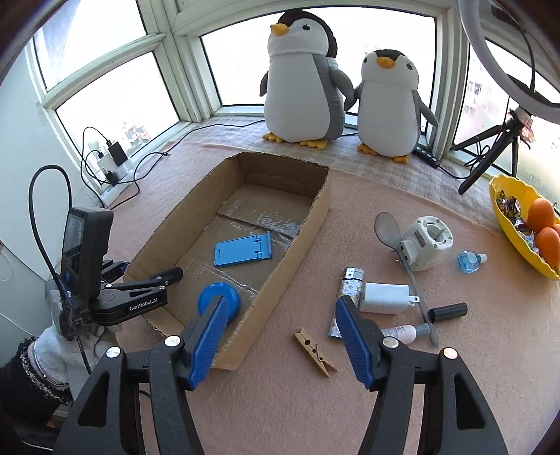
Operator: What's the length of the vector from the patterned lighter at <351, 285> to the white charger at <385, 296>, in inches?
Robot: 2 in
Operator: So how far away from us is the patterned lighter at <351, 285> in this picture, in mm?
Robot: 222 mm
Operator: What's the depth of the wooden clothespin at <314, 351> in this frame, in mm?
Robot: 192 mm
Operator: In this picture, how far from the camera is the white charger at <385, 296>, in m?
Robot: 0.18 m
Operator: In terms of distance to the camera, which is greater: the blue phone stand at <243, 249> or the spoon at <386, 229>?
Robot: the blue phone stand
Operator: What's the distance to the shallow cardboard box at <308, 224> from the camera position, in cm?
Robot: 22 cm
